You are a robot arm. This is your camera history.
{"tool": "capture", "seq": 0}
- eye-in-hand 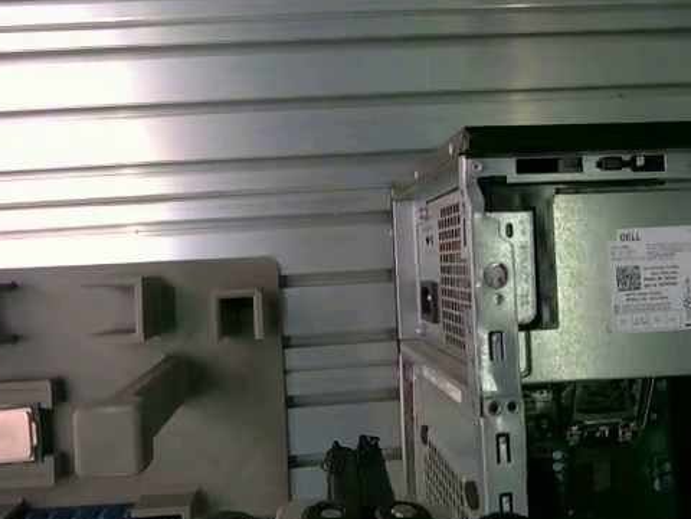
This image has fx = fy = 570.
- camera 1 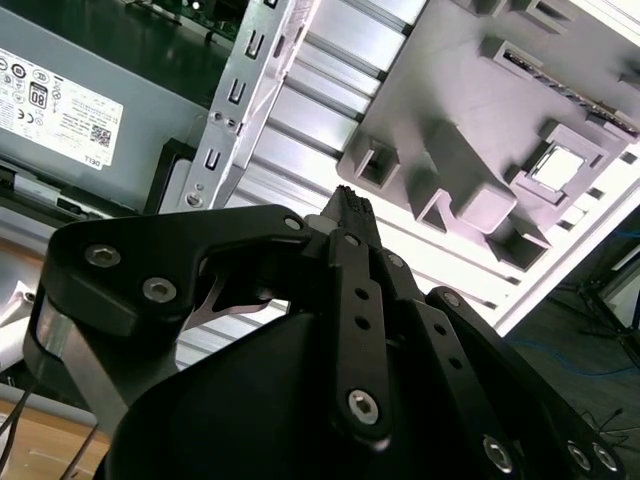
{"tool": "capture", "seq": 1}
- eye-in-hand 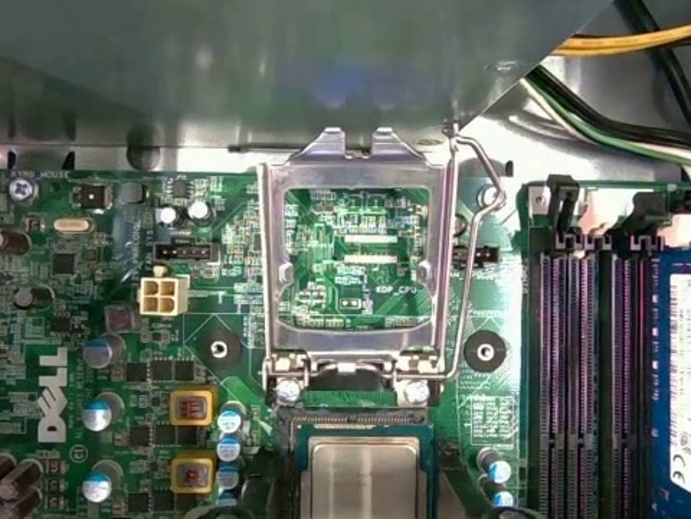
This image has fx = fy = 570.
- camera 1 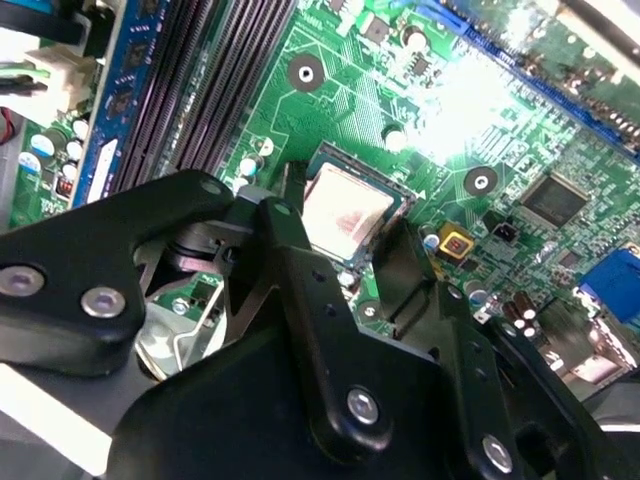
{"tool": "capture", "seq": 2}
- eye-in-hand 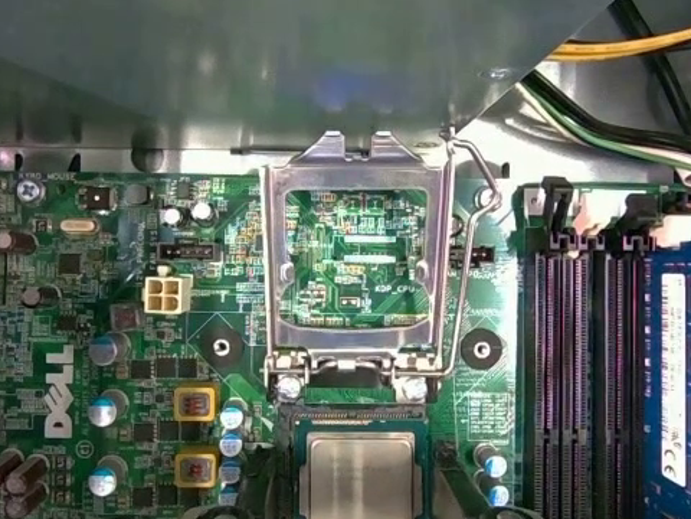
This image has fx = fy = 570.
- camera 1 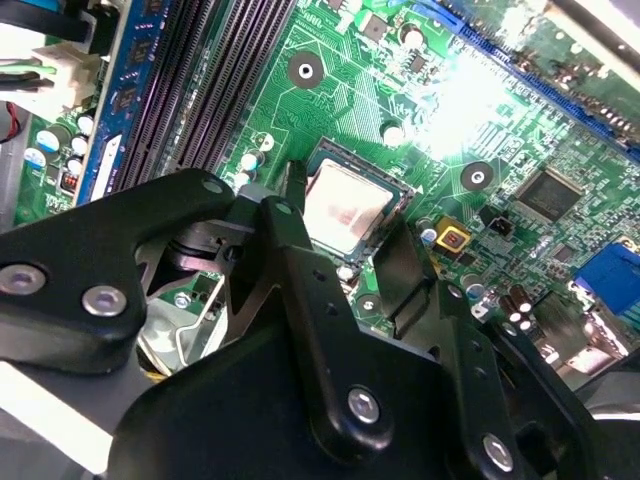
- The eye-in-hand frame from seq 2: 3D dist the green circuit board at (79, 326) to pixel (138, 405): 3 centimetres.
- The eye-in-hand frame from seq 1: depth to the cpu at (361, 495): 15 centimetres.
